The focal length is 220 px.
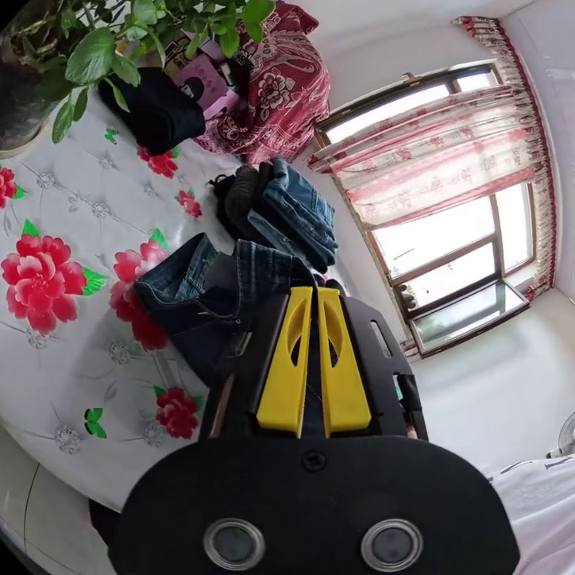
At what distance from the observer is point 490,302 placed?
2157mm

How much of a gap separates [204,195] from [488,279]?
10.997ft

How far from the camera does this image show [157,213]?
1.508 ft

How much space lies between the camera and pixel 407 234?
7.025 feet

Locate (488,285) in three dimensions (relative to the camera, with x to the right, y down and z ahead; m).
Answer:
(2.750, -0.024, 2.258)

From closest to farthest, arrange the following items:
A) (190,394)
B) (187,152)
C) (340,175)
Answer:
(190,394)
(187,152)
(340,175)

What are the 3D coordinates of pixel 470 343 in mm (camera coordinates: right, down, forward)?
(2136, 680, 2006)

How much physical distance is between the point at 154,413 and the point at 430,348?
9.093 ft

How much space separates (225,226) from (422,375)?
2.628 metres

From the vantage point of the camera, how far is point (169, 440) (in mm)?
284

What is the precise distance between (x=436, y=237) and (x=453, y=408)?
1.894 metres

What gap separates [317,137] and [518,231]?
2596mm

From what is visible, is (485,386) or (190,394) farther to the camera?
(485,386)

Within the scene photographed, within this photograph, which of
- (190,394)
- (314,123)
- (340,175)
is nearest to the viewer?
(190,394)

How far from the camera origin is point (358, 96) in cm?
125.2

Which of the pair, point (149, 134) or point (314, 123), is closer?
point (149, 134)

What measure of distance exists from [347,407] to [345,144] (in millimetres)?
1855

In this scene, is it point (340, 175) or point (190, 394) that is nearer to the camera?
point (190, 394)

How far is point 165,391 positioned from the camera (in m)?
0.325

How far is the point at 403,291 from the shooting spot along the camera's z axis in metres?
2.614

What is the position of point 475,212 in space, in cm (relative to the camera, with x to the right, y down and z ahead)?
(200.7, -83.1, 177.4)

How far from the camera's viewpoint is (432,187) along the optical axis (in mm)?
1616

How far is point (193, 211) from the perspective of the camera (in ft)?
1.904
